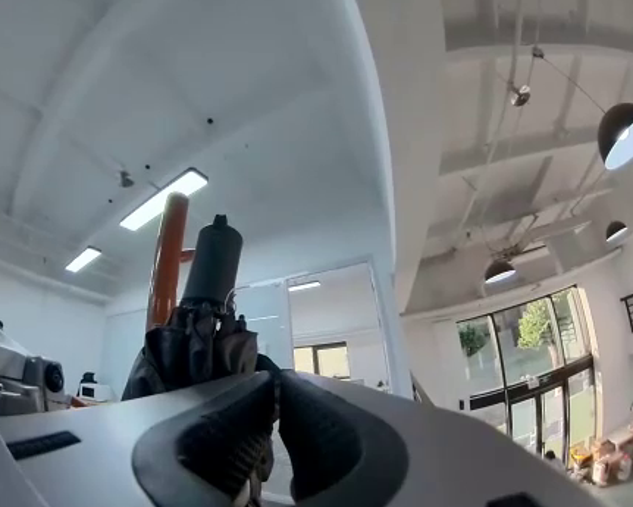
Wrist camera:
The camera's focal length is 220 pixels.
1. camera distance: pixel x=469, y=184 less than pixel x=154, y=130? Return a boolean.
False
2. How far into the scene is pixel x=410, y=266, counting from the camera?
~7 ft
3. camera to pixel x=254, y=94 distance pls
~6 ft
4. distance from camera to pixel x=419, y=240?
~5 ft
